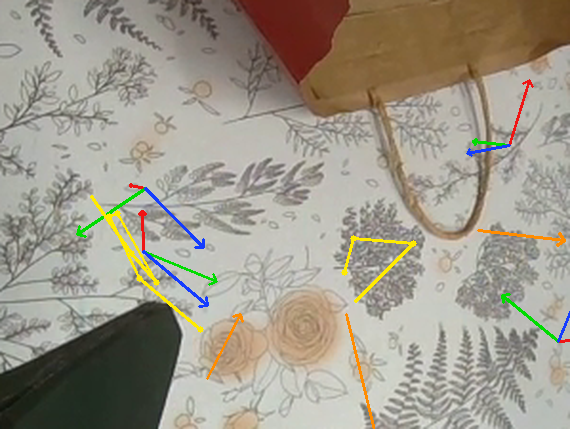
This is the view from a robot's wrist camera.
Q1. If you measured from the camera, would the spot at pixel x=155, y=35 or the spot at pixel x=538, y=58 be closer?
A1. the spot at pixel x=155, y=35

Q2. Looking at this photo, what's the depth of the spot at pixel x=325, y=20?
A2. approx. 25.7 centimeters

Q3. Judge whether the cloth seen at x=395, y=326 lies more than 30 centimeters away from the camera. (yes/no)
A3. yes

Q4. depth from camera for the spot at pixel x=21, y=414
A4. approx. 9.6 centimeters

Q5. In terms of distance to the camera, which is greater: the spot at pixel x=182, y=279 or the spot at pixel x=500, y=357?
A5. the spot at pixel x=500, y=357

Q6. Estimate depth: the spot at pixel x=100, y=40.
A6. approx. 34.0 centimeters

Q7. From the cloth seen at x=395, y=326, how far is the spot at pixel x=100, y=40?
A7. approx. 20.8 centimeters

